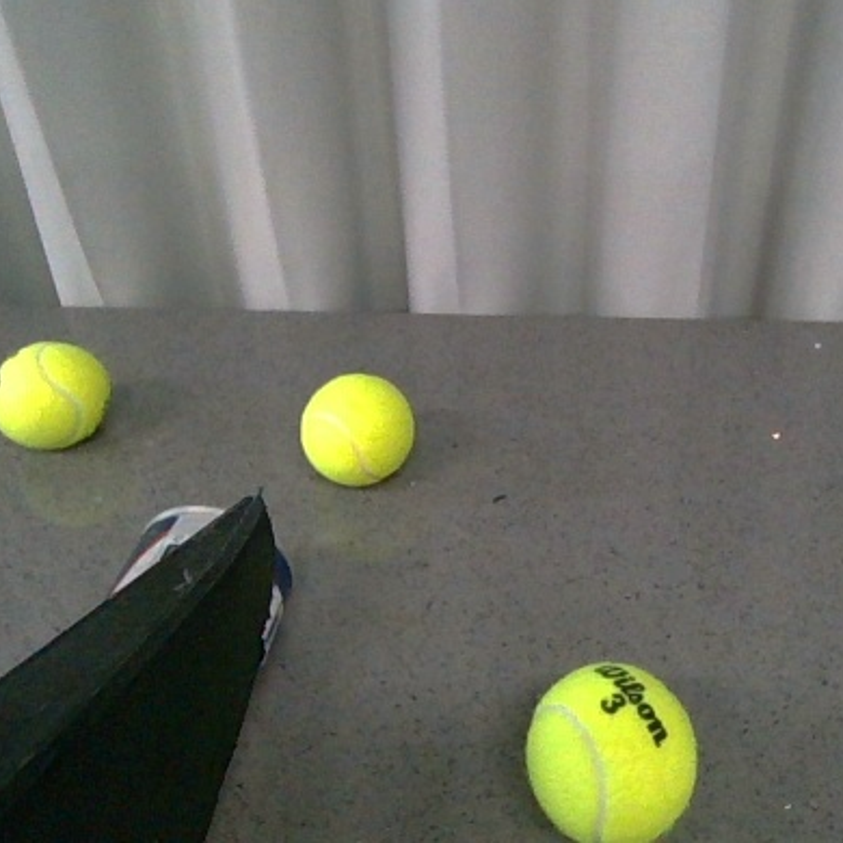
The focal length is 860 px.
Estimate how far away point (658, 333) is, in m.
0.692
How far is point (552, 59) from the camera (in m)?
0.628
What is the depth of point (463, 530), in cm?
49.4
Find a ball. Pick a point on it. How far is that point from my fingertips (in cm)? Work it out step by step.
Where the fingertips would meet: pixel (613, 528), depth ≈ 10.0 cm
Ball: pixel (610, 744), depth ≈ 30.9 cm
Ahead = object depth - fingertip depth = 30.9 - 10.0 = 20.9 cm
Right of the fingertips ≈ 1.5 cm
Down from the fingertips ≈ 12.6 cm
Straight-line distance = √(ahead² + right² + down²) = √(20.9² + 1.5² + 12.6²) = 24.5 cm
